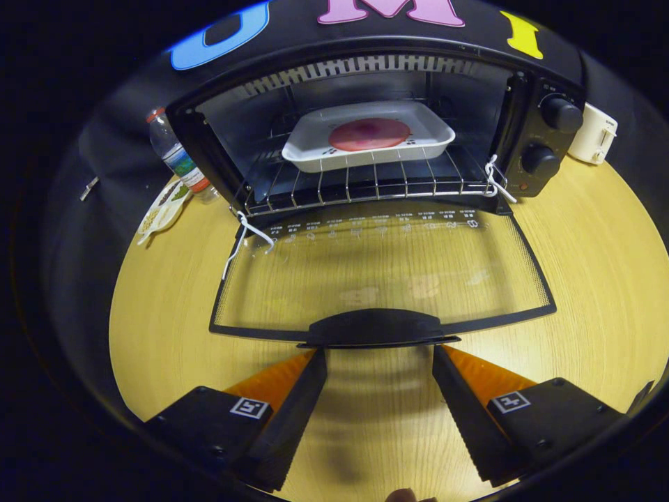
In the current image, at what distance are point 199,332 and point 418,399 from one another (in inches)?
8.50

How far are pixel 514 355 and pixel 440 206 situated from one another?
7.20 inches

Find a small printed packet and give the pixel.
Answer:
[163,208]

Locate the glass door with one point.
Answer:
(380,276)

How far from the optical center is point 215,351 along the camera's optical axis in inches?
6.84

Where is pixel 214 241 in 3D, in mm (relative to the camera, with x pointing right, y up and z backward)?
(-159, 14, -262)

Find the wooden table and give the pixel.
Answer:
(610, 279)

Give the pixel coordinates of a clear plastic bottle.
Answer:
(175, 155)

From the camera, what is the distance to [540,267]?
0.144m

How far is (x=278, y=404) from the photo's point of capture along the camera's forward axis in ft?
0.249

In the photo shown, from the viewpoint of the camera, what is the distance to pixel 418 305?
15.9 cm

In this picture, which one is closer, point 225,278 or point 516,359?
point 516,359

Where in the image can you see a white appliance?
(594, 134)

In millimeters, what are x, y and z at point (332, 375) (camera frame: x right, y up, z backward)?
(-6, -106, -144)

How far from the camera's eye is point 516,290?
141 millimetres

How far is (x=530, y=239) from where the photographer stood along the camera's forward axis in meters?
0.163

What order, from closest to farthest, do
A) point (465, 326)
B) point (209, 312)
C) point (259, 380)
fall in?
point (259, 380)
point (465, 326)
point (209, 312)

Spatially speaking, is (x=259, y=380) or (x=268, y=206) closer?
(x=259, y=380)

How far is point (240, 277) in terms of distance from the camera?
216 mm

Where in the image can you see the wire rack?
(365,183)

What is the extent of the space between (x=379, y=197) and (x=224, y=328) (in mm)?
201

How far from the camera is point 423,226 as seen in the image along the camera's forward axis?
0.662 ft

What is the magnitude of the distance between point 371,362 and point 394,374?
0.019 meters
